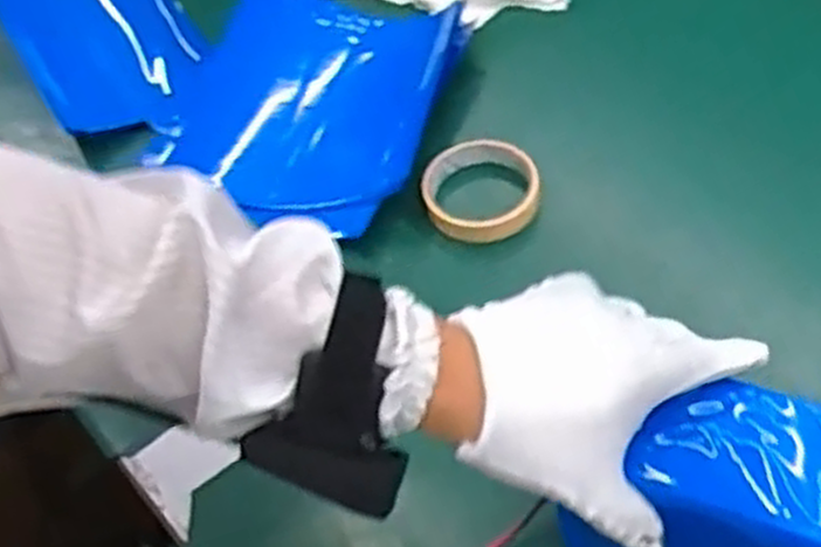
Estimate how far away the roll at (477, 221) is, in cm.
71.0
